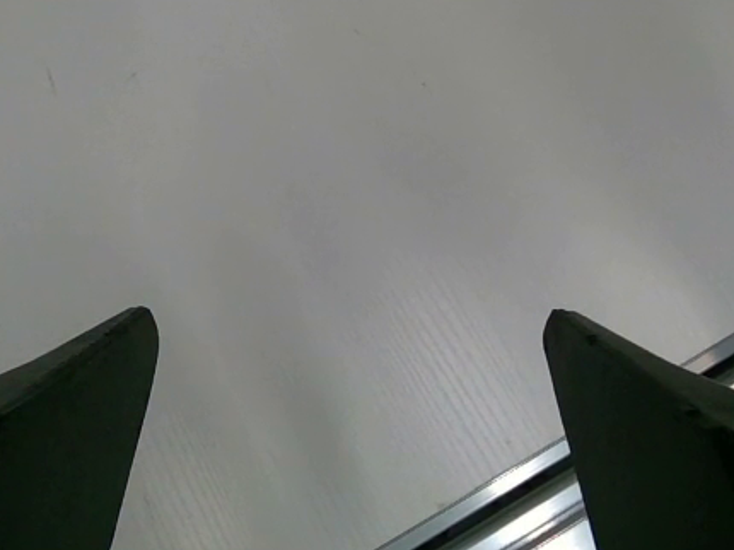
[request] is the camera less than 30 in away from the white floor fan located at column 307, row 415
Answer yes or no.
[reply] The camera can't see the white floor fan from here.
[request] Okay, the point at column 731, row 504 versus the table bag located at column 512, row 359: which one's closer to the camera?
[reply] The camera can't see the table bag from here.
[request] Tell me if the white table located at column 328, row 81 is farther away than the point at column 605, row 499. Answer yes or no.
[reply] Yes
[request] What is the depth value of the point at column 11, row 19?
[reply] 14.9 in from the camera.
